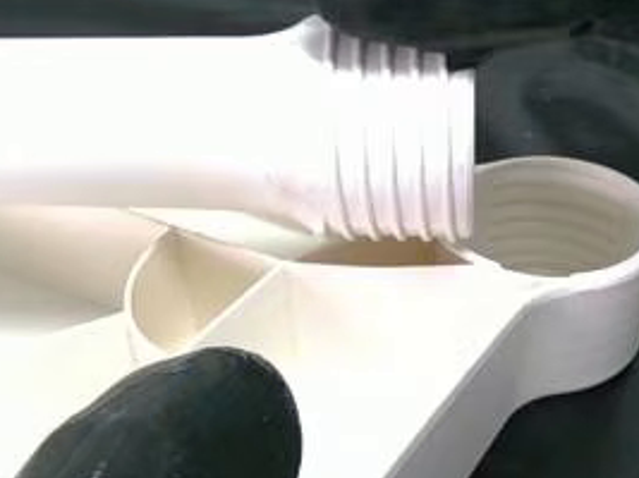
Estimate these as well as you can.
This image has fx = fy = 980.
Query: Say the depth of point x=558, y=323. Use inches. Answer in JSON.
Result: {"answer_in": 7.7}
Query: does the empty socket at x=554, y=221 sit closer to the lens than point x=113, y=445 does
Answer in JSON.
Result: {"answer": false}
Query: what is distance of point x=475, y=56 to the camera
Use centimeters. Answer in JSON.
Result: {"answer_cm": 18.7}
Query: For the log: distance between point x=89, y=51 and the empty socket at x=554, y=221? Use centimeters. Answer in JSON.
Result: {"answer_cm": 11.0}
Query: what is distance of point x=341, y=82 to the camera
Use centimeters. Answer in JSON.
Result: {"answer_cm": 19.1}
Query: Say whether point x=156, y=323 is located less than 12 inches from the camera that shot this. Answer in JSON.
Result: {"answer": true}
